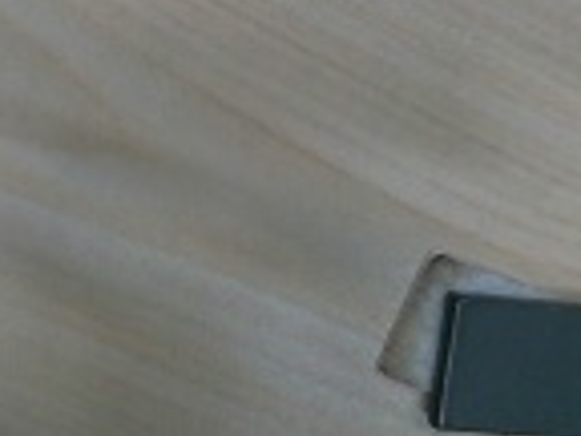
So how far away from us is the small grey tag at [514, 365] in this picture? 0.139 m
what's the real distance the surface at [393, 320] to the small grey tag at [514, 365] 0.018 m
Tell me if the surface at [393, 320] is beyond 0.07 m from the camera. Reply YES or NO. YES
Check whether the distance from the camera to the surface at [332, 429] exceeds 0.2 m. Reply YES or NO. NO
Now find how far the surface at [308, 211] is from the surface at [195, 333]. 0.024 m
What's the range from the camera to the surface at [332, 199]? 0.132 m
